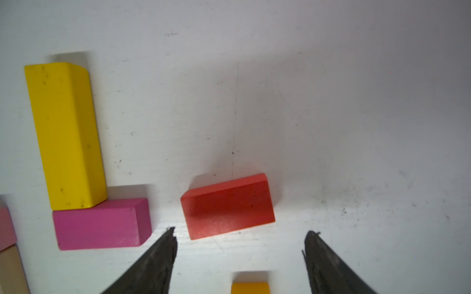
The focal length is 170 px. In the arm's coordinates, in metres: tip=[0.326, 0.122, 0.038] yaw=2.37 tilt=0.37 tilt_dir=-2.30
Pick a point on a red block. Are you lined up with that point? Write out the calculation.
Red block: at (228, 206)
Going straight down, the gripper lands at: (243, 224)
Offset right in the picture ≈ -0.010 m
Offset up in the picture ≈ 0.012 m
Picture right, in the arm's axes = (cos(yaw), sin(yaw)) = (cos(2.37), sin(2.37)) = (-0.717, 0.697)
Picture up, in the arm's axes = (-sin(yaw), cos(yaw)) = (-0.697, -0.717)
Move = offset right * picture right + offset up * picture up = -0.010 * (-0.717, 0.697) + 0.012 * (-0.697, -0.717) = (-0.001, -0.016) m
Goal = tip + move = (0.326, 0.122) + (-0.001, -0.016) = (0.325, 0.106) m
Length of the move = sqrt((-0.001)^2 + (-0.016)^2) = 0.016 m
Lined up (within 0.02 m)? 0.016 < 0.02, so yes
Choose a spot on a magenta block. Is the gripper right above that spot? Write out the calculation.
Magenta block: at (111, 225)
Going straight down, the gripper lands at: (243, 224)
Offset right in the picture ≈ -0.091 m
Offset up in the picture ≈ -0.002 m
Picture right, in the arm's axes = (cos(yaw), sin(yaw)) = (cos(2.37), sin(2.37)) = (-0.717, 0.697)
Picture up, in the arm's axes = (-sin(yaw), cos(yaw)) = (-0.697, -0.717)
Move = offset right * picture right + offset up * picture up = -0.091 * (-0.717, 0.697) + (-0.002) * (-0.697, -0.717) = (0.067, -0.062) m
Goal = tip + move = (0.326, 0.122) + (0.067, -0.062) = (0.393, 0.060) m
Length of the move = sqrt(0.067^2 + (-0.062)^2) = 0.091 m
Lined up (within 0.02 m)? 0.091 >= 0.02, so no
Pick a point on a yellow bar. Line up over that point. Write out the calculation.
Yellow bar: at (59, 90)
Going straight down, the gripper lands at: (243, 224)
Offset right in the picture ≈ -0.120 m
Offset up in the picture ≈ 0.083 m
Picture right, in the arm's axes = (cos(yaw), sin(yaw)) = (cos(2.37), sin(2.37)) = (-0.717, 0.697)
Picture up, in the arm's axes = (-sin(yaw), cos(yaw)) = (-0.697, -0.717)
Move = offset right * picture right + offset up * picture up = -0.120 * (-0.717, 0.697) + 0.083 * (-0.697, -0.717) = (0.028, -0.143) m
Goal = tip + move = (0.326, 0.122) + (0.028, -0.143) = (0.354, -0.021) m
Length of the move = sqrt(0.028^2 + (-0.143)^2) = 0.146 m
Lined up before the move (within 0.02 m)? 0.146 >= 0.02, so no
